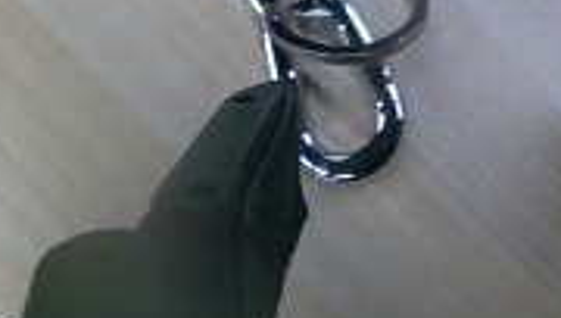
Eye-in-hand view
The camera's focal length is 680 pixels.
[request] Is distance camera to the spot at (91, 67) smaller than 7 cm? Return a boolean.
[reply] False
[request] Could you estimate how far the small metal carabiner clip at (328, 88) is from the camera? (in centimetres)
[reply] ~13.1 cm
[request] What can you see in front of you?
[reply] A shiny metal clip with a ring and a dark gripper finger, over a pale wood-grain surface.
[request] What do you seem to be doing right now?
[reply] You seem to be reaching for or handling a metal clip with a ring on it.
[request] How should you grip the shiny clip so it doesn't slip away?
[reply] Close your jaws firmly around one of its smooth sides before lifting it.
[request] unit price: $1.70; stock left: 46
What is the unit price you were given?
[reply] $1.70
